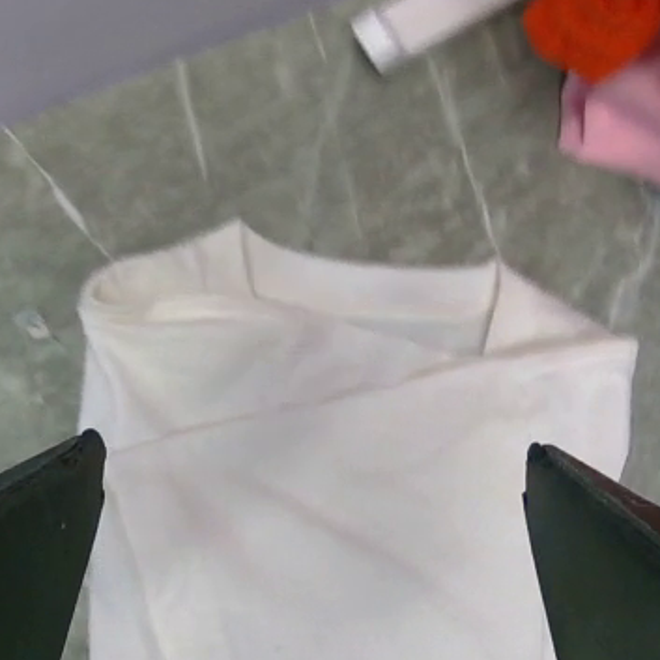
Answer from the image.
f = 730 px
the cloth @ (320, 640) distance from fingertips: 218 mm
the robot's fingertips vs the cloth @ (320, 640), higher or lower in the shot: higher
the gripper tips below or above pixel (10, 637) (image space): above
